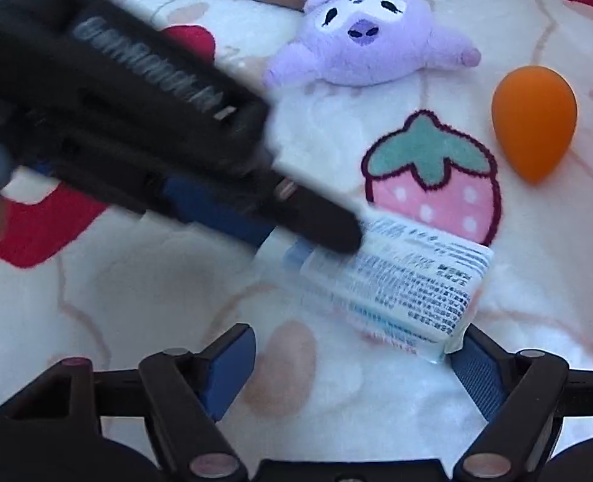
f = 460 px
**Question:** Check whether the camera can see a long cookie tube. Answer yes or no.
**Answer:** No.

**Question:** Farther one, the spot at pixel 13,441 or the spot at pixel 408,282?
**Answer:** The spot at pixel 408,282.

**Question:** Find the white packet and give the pixel. If it isn't there, say "not visible".
**Answer:** 409,288

